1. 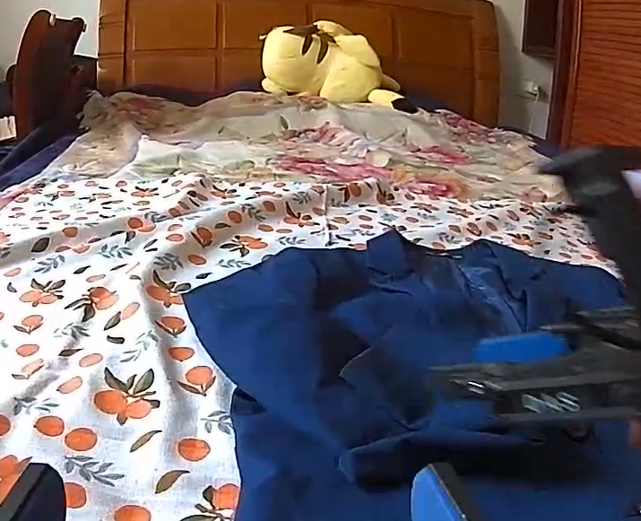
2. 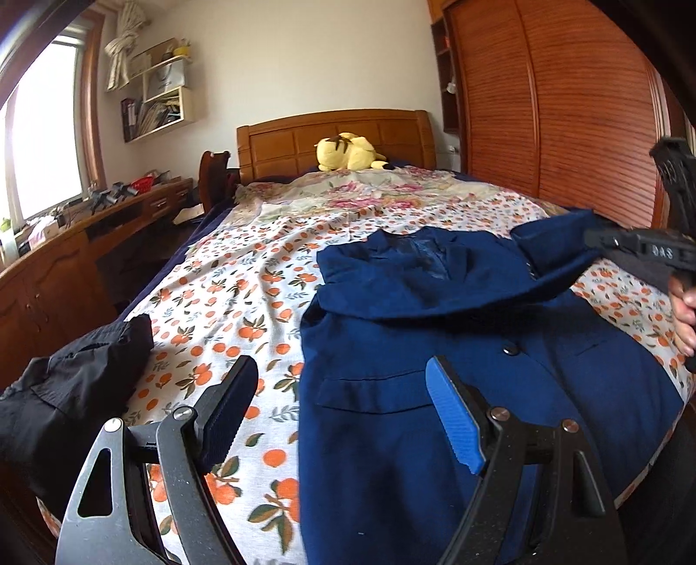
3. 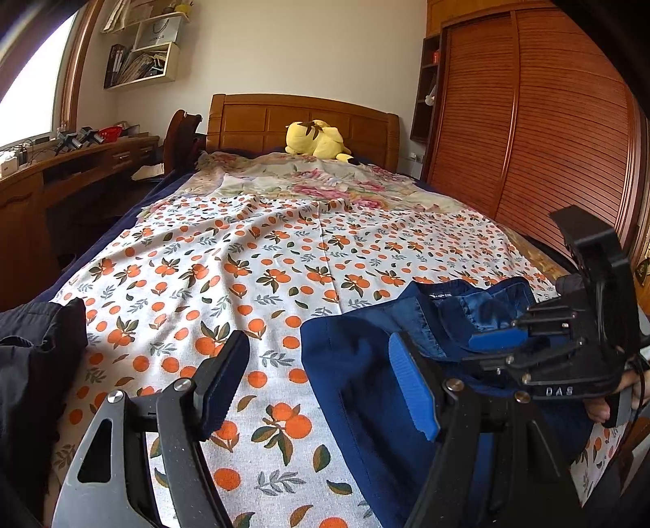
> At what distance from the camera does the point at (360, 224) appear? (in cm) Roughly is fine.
67 centimeters
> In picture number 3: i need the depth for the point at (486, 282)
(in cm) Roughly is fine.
48 centimeters
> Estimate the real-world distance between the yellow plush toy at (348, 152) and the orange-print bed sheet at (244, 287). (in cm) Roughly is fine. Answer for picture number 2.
138 centimeters
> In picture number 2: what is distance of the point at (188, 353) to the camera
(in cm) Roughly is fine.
33 centimeters
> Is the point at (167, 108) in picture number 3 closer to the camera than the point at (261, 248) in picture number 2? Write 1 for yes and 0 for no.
0
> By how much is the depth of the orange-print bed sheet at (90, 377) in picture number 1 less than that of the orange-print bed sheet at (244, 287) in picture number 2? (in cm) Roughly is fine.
13 centimeters
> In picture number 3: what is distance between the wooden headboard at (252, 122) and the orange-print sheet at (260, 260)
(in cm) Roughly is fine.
150 centimeters
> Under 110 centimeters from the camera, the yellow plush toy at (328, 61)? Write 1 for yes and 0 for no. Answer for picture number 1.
0
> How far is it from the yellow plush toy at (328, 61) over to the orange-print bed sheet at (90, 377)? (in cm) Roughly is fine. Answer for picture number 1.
149 centimeters
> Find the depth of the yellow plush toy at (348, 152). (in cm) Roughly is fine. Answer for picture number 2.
153 centimeters
